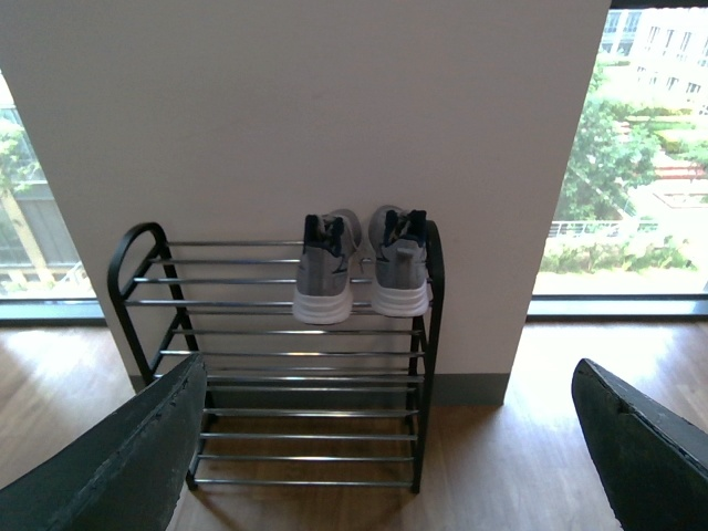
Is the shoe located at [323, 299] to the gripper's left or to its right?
left
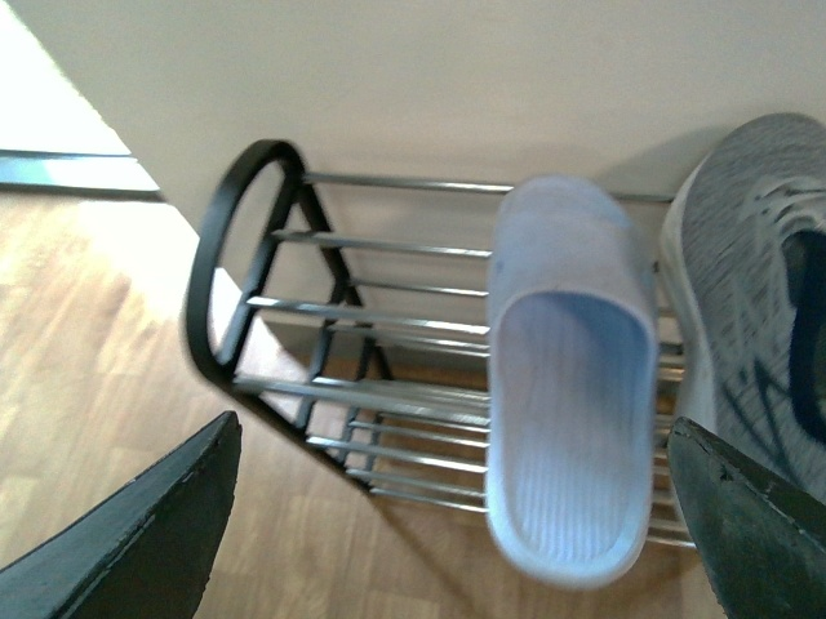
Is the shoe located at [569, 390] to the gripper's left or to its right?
right
